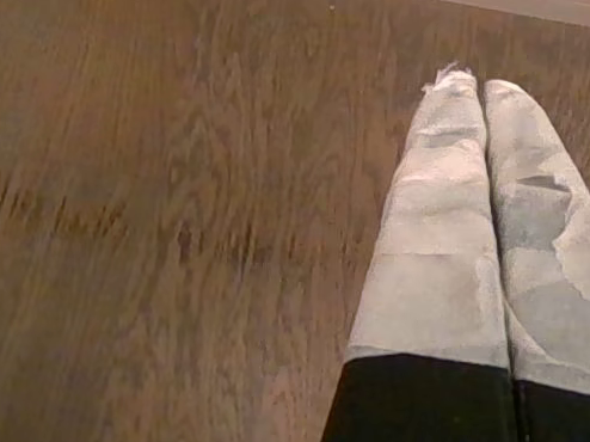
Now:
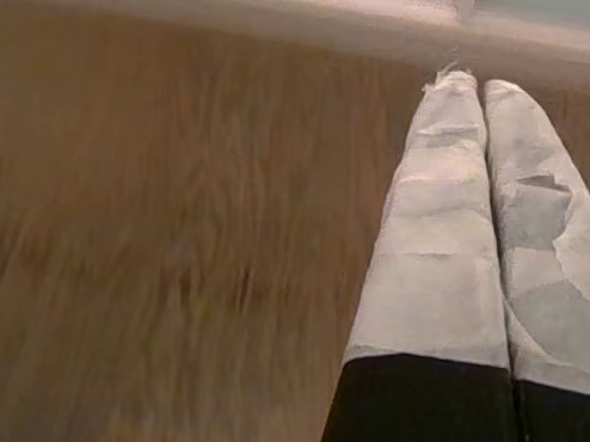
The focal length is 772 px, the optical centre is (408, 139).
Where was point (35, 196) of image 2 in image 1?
[24, 146]
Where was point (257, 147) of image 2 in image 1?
[258, 93]
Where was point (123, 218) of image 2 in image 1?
[118, 169]
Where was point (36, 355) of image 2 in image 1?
[31, 314]
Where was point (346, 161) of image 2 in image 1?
[354, 108]
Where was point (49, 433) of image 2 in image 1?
[48, 393]
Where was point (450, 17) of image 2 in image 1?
out of view
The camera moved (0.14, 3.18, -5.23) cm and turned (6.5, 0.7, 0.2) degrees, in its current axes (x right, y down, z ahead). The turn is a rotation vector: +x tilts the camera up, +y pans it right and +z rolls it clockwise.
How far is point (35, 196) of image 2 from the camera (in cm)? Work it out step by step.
Same point in image 1: (24, 146)
Lens distortion: small
Without the rotation = (24, 146) rotated by (-6.5, -0.7, -0.2) degrees = (9, 236)
Parallax in y = 236 - 196 = 40 px
Pixels from centre = 236 - 139 = 97 px
Depth = (focal length * move down - pixels from centre * move ahead) / parallax = (772 * 3.18 - 97 * (-5.23)) / 40 = (2454.96 - (-507.31)) / 40 = 2962.27 / 40 = 74.1 cm
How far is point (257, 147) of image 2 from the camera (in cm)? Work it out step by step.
Same point in image 1: (258, 93)
Lens distortion: small
Without the rotation = (258, 93) rotated by (-6.5, -0.7, -0.2) degrees = (248, 181)
Parallax in y = 181 - 147 = 34 px
Pixels from centre = 181 - 139 = 42 px
Depth = (focal length * move down - pixels from centre * move ahead) / parallax = (772 * 3.18 - 42 * (-5.23)) / 34 = (2454.96 - (-219.66)) / 34 = 2674.62 / 34 = 78.7 cm
